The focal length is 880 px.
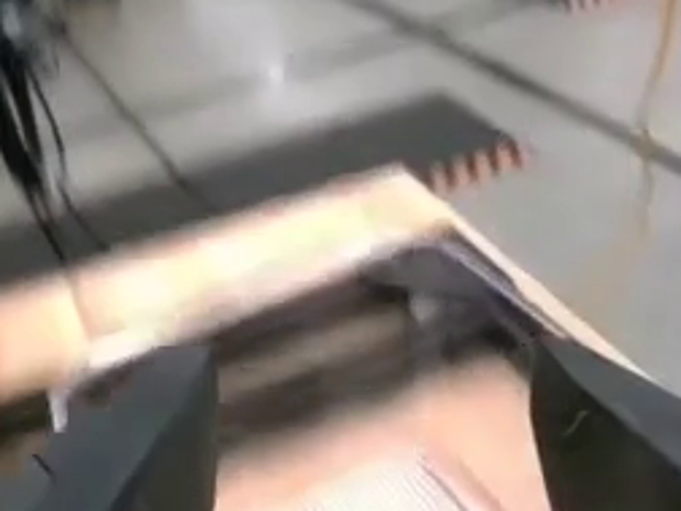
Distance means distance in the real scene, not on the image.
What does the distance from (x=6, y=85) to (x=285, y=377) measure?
852mm

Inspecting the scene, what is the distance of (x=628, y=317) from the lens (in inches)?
69.29

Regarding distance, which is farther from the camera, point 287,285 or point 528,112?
point 528,112

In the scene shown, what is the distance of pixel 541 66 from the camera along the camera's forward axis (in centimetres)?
279.9

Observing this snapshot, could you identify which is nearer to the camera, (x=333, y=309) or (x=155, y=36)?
(x=333, y=309)

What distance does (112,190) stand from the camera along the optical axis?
2389 millimetres

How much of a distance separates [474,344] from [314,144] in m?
2.103

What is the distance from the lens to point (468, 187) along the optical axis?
2227mm

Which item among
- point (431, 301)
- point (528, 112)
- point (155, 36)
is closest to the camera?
point (431, 301)

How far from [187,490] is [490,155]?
7.603ft

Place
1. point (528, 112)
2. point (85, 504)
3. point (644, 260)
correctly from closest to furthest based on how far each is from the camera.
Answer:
point (85, 504), point (644, 260), point (528, 112)

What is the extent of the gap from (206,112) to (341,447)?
244.5cm

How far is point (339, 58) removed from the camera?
117.44 inches

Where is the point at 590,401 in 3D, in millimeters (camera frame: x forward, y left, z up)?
(89, -25, -15)

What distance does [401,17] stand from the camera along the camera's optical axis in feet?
10.721

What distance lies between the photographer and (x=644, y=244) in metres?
1.963

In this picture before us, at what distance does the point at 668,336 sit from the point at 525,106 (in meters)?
1.053

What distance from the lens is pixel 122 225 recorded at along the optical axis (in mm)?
2235

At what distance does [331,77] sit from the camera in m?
2.862

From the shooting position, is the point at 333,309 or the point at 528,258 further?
the point at 528,258

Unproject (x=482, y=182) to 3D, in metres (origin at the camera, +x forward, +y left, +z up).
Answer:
(2.245, -0.358, 0.187)

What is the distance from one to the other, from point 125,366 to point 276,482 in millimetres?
96

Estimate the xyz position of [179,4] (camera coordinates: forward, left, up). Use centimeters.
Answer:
(364.7, 68.4, 106.4)
